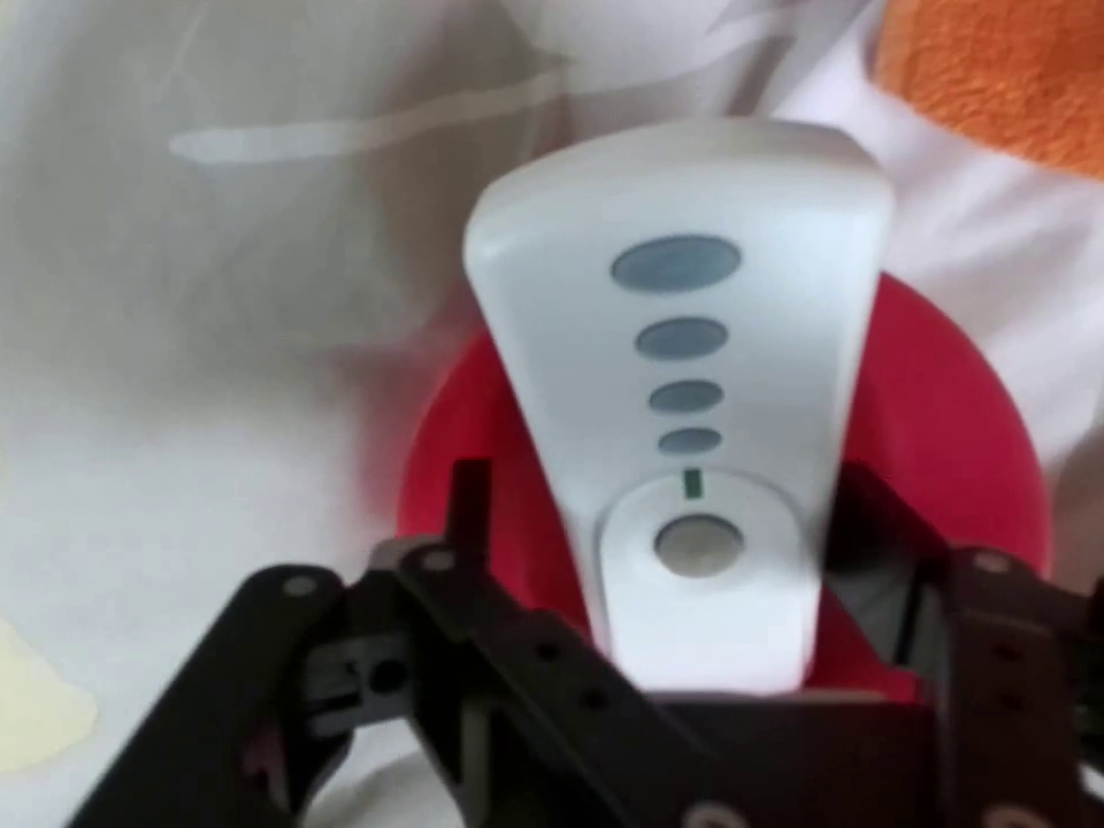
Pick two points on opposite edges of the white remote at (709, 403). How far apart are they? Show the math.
Physical size ≈ 5.3 cm
Opposite edges: (503, 366), (844, 428)
Size in the image = sqrt((844 - 503)^2 + (428 - 366)^2) = 347 px
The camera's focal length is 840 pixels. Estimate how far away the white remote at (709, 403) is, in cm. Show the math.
Distance from the camera = focal length * physical size / size in the image = 840 * 5.3 / 347 = 12.8 cm
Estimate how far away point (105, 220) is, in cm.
13.7
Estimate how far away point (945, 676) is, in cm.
9.1
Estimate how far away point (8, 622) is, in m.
0.183
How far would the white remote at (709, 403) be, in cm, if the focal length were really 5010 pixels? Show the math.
Distance from the camera = focal length * physical size / size in the image = 5010 * 5.3 / 347 = 76.5 cm
